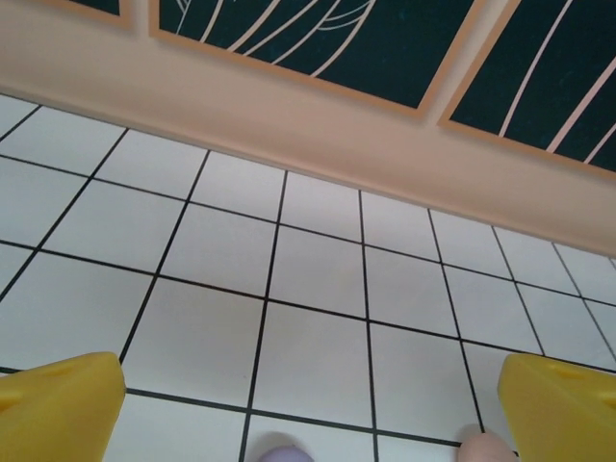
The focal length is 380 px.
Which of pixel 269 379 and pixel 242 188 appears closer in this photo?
pixel 269 379

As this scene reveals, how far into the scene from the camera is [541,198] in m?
0.537

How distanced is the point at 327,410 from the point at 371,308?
113 mm

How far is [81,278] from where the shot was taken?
1.029 ft

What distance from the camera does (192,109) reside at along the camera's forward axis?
1.564ft

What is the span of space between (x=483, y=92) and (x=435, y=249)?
0.192 meters

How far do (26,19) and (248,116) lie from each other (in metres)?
0.260

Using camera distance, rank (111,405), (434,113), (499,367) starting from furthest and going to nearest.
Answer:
(434,113) > (499,367) > (111,405)

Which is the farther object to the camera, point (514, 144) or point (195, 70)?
point (514, 144)

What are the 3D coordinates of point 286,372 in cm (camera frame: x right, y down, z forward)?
(-1.6, 11.3, 30.9)

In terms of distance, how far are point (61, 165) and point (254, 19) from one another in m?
0.253

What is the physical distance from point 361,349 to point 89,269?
247 millimetres

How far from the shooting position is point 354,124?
47.7 centimetres

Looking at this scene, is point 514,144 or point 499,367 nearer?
point 499,367

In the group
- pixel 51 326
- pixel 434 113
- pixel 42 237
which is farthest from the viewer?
pixel 434 113

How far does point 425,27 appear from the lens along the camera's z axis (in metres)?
0.396

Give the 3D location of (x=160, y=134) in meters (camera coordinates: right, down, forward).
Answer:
(-0.181, -0.123, 0.471)

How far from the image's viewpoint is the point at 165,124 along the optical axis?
49.0cm

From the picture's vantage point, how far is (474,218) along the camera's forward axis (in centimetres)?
55.9

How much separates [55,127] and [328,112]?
12.44 inches

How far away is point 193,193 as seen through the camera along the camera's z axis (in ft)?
1.367

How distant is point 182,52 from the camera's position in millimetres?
429

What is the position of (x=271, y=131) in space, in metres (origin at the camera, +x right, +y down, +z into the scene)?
(-0.044, -0.131, 0.491)
